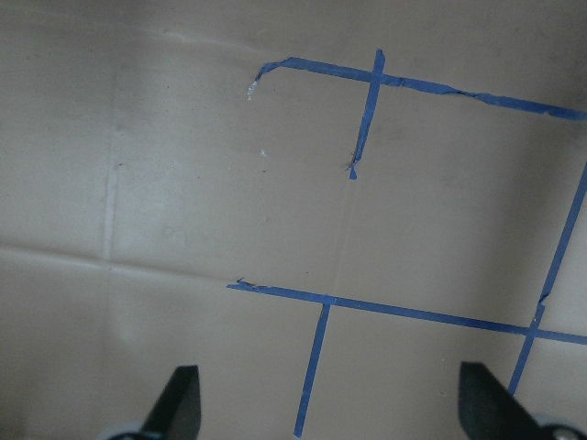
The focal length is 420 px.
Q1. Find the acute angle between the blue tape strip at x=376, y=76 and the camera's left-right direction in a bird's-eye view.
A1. approximately 79 degrees

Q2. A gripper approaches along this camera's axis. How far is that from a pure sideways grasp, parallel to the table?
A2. approximately 75 degrees

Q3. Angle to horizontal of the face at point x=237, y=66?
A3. approximately 0 degrees

